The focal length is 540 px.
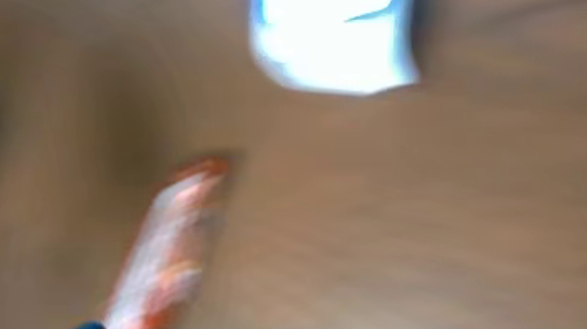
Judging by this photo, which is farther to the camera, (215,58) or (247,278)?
(215,58)

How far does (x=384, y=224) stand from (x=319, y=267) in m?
0.06

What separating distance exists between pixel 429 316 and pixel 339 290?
0.07 metres

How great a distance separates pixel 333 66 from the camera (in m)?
0.37

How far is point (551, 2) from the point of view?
0.35 m

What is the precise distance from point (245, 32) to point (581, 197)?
303mm

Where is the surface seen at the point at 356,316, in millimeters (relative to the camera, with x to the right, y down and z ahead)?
(44, 105, 370)

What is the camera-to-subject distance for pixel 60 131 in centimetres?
55.8

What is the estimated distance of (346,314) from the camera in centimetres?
37.4

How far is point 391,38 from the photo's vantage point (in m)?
0.34

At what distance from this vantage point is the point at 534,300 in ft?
1.04

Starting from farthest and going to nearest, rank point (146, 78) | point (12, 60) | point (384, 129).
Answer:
point (12, 60), point (146, 78), point (384, 129)

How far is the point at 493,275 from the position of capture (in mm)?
332

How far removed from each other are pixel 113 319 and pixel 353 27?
1.035 ft

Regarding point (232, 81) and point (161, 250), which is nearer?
point (161, 250)

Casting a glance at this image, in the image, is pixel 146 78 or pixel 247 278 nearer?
pixel 247 278

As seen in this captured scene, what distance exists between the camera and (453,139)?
364mm

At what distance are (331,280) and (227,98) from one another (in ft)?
0.60

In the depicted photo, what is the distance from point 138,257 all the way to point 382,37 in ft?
0.93

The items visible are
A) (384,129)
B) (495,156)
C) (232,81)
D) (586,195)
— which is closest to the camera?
(586,195)

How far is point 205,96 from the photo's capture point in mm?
480

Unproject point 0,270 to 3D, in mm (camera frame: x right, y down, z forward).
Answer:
(-280, 102, 552)

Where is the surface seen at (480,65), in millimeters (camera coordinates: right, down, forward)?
(133, -70, 368)
